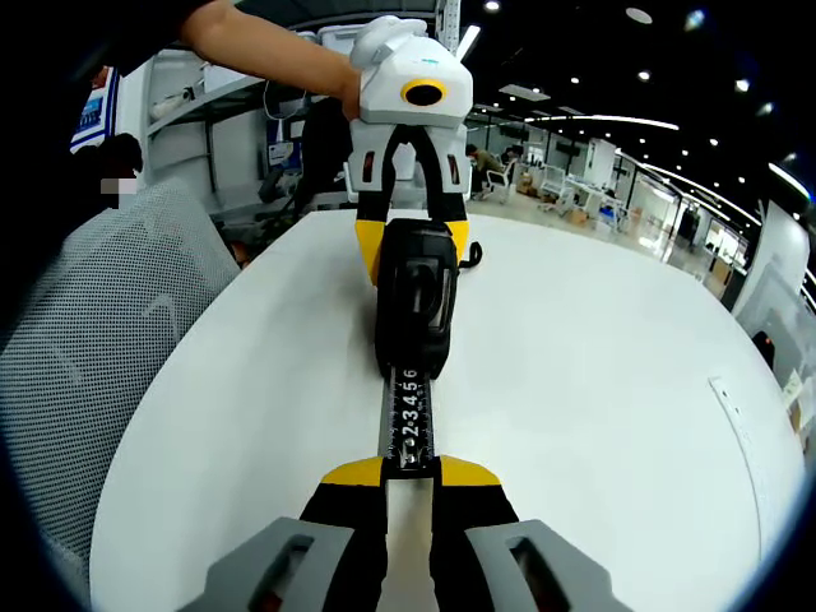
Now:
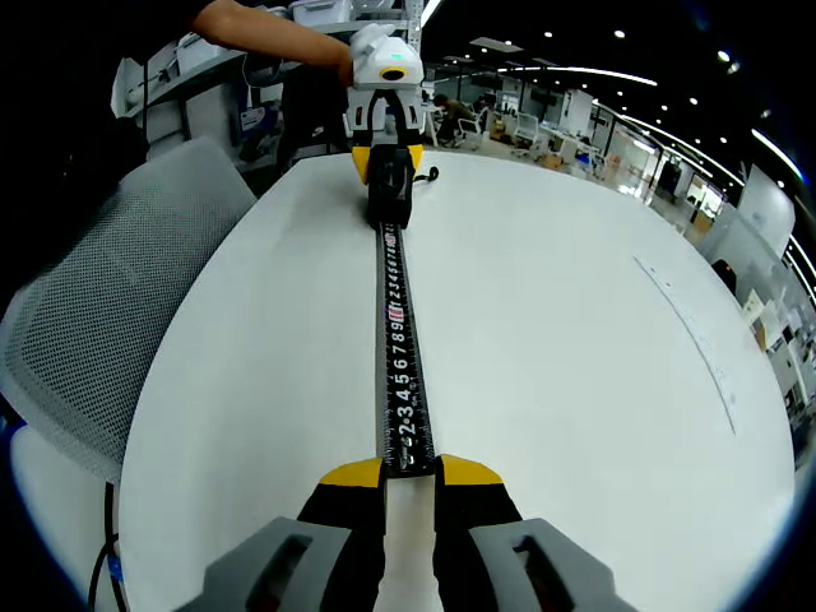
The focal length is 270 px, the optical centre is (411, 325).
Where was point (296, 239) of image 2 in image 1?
[262, 377]
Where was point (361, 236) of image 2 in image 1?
[362, 393]
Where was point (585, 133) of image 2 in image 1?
[609, 185]
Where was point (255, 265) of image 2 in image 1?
[201, 420]
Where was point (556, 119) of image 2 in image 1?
[581, 171]
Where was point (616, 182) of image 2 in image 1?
[637, 235]
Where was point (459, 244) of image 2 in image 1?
[521, 416]
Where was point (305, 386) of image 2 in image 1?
out of view
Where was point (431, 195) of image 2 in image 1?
[474, 298]
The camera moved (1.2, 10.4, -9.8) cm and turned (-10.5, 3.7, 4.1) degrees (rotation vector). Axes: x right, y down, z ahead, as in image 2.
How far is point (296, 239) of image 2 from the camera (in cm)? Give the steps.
Same point in image 1: (262, 377)
Lens distortion: too large to triangulate
Estimated depth ~ 25.5 cm
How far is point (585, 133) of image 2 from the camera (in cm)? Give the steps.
Same point in image 1: (609, 185)
Lens distortion: too large to triangulate
Estimated depth ~ 334.3 cm
